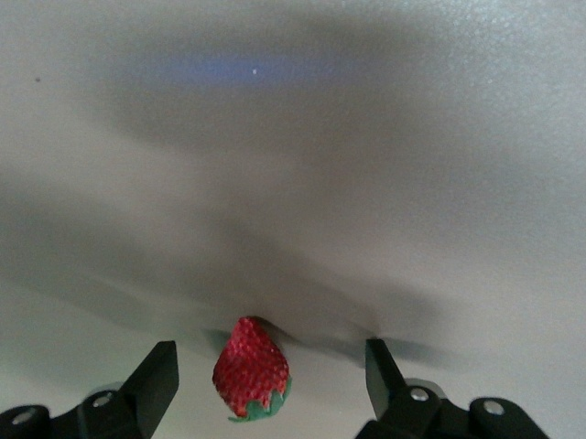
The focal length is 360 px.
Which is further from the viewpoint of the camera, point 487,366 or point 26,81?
point 487,366

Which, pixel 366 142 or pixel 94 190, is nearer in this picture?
pixel 366 142

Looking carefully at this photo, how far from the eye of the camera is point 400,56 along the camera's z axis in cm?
9.1

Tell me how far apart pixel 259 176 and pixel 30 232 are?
0.102 m

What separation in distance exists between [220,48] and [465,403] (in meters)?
0.165

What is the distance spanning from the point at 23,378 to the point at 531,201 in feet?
0.846

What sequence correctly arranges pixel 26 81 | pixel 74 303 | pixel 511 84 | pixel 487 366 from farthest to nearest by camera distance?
pixel 74 303
pixel 487 366
pixel 26 81
pixel 511 84

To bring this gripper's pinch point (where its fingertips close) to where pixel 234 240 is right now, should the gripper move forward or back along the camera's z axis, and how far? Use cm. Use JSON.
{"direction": "back", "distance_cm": 3.5}

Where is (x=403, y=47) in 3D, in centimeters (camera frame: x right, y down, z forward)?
(2.8, -4.4, 9.0)

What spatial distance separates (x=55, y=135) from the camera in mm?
119

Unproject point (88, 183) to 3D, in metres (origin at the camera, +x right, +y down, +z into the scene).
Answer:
(-0.075, -0.014, 0.127)

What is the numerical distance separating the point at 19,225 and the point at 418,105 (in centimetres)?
15.6

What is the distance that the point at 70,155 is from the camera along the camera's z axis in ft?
0.401

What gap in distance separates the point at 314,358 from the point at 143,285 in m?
0.078

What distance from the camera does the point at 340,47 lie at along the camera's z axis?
0.092m

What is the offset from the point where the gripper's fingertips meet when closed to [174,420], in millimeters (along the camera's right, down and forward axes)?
(-56, 51, 31)

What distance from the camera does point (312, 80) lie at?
97mm

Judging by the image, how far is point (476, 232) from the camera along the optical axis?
0.111 meters

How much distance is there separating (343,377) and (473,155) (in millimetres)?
106

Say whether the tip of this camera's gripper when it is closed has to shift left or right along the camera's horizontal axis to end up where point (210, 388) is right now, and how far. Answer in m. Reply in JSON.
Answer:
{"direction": "left", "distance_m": 0.031}

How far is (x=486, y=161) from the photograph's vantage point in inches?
3.93

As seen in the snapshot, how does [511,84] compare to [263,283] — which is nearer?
[511,84]

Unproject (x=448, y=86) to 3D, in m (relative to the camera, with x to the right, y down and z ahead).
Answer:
(0.040, -0.035, 0.092)

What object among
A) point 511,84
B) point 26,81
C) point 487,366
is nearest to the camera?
point 511,84

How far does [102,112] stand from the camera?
112 mm

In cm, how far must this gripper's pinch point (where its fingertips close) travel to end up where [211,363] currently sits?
2.9

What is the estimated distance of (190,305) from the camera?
148 millimetres
